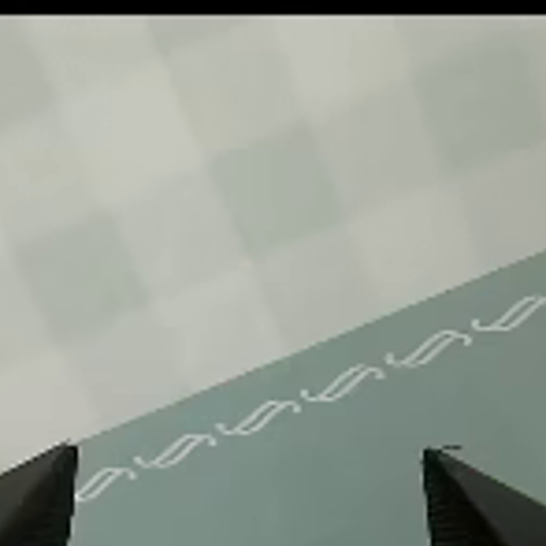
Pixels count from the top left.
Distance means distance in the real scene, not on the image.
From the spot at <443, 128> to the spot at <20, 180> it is 0.153 m.
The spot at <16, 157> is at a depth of 0.323 m.
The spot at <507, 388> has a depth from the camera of 0.345 m.
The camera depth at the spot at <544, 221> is 0.333 m.
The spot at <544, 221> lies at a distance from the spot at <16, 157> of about 0.193 m.
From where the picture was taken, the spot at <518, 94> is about 0.324 m away.
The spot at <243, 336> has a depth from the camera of 0.338 m.
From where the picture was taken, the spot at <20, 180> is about 0.325 m away.
